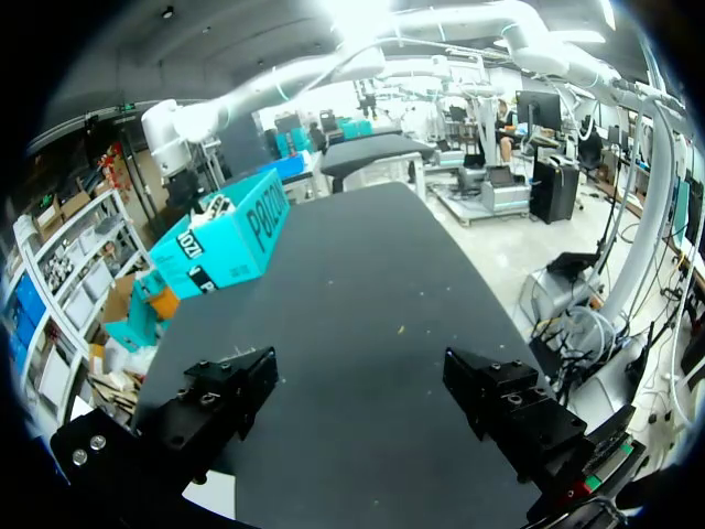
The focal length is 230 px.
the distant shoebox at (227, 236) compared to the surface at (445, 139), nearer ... the distant shoebox at (227, 236)
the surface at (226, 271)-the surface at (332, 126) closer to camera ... the surface at (226, 271)
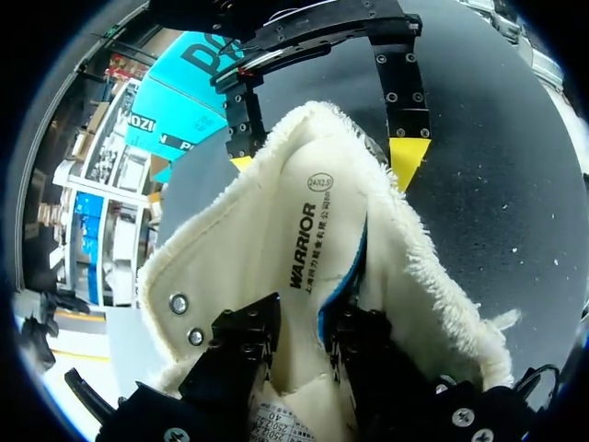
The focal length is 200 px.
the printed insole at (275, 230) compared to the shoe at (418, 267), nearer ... the shoe
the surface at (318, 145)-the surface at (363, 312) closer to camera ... the surface at (363, 312)
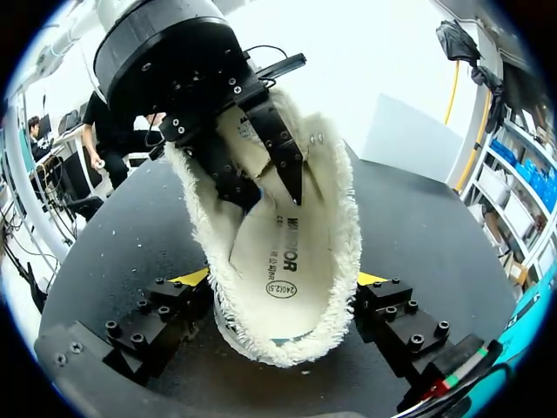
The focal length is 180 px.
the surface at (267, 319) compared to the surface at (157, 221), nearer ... the surface at (267, 319)
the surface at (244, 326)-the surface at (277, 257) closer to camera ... the surface at (244, 326)
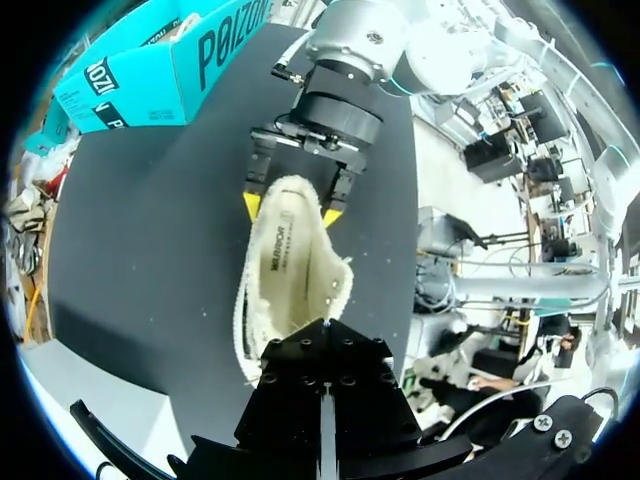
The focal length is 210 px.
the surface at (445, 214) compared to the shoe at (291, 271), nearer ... the shoe at (291, 271)
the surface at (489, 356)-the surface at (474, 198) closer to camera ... the surface at (489, 356)
